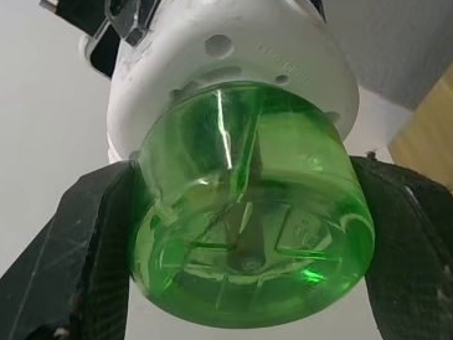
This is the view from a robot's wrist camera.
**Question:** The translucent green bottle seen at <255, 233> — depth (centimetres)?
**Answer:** 8.3 cm

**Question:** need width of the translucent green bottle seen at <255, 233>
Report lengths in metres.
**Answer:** 0.038 m

